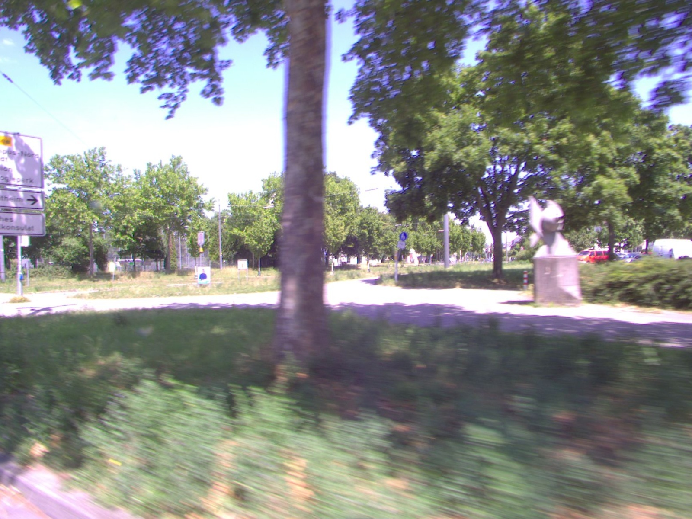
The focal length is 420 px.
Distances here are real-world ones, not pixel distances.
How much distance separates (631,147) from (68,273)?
5823 centimetres

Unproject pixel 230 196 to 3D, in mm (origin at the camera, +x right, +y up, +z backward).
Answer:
(-15857, 8361, -59118)

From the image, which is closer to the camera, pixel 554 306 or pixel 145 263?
pixel 554 306

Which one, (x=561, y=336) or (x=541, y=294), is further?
(x=541, y=294)

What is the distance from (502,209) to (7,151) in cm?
2050

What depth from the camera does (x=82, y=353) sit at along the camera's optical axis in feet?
20.4

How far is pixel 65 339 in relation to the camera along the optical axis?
8699mm

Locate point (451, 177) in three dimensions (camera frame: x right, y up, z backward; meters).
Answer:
(4.90, 3.66, -19.66)

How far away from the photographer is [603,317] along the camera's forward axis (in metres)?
10.4

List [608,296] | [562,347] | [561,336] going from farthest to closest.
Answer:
[608,296] > [561,336] > [562,347]

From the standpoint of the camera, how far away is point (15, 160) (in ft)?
37.4

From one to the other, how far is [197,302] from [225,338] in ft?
32.0

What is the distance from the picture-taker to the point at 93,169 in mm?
43916

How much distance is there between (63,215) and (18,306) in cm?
3674

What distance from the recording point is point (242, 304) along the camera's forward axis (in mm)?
16723

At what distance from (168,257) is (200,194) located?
15774 mm

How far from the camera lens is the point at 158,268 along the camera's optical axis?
199ft

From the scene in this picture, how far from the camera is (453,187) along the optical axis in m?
19.7

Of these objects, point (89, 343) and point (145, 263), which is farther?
point (145, 263)

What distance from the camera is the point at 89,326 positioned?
10.2 m

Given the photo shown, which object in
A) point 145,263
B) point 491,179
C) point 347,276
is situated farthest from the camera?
point 145,263

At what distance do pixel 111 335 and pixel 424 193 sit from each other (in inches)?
648

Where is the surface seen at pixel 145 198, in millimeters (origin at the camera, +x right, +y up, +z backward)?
(-22673, 6626, -48917)
